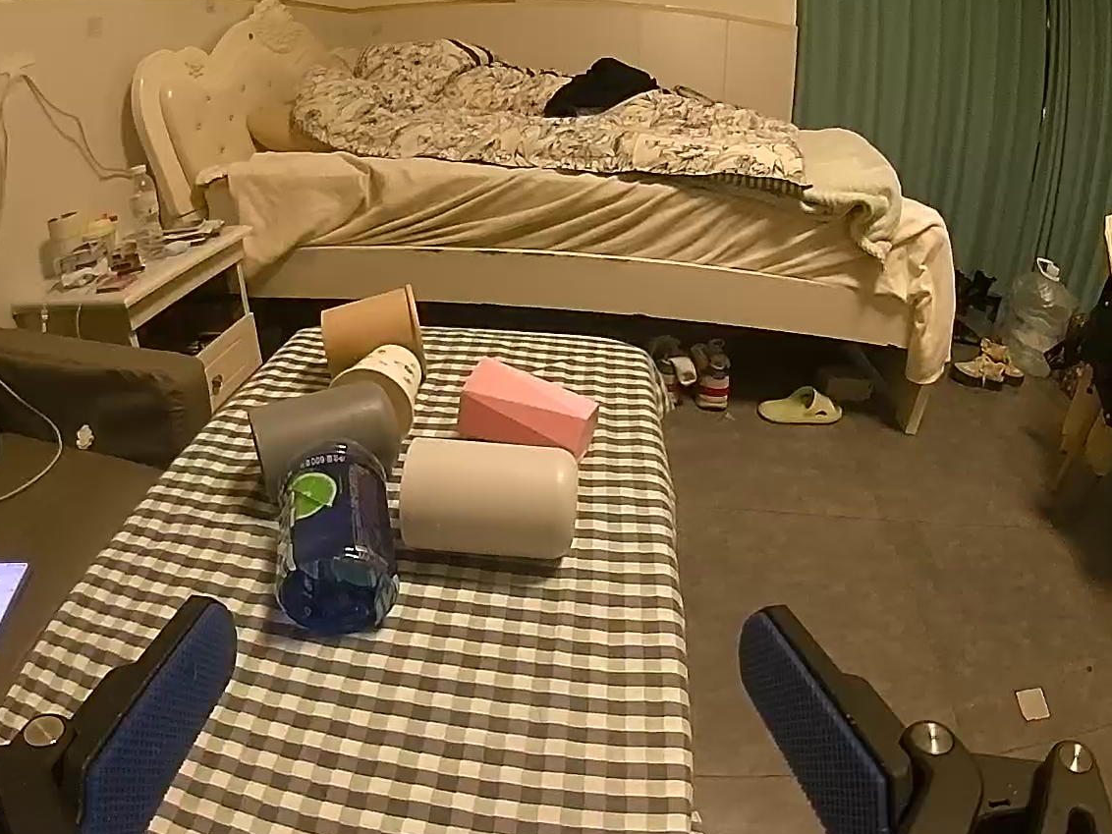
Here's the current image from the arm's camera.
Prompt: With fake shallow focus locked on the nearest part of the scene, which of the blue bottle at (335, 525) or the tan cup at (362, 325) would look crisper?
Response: The blue bottle.

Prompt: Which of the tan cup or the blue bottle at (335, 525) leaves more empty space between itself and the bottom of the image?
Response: The tan cup.

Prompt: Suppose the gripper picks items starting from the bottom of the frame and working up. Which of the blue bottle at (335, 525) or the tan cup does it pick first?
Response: The blue bottle.

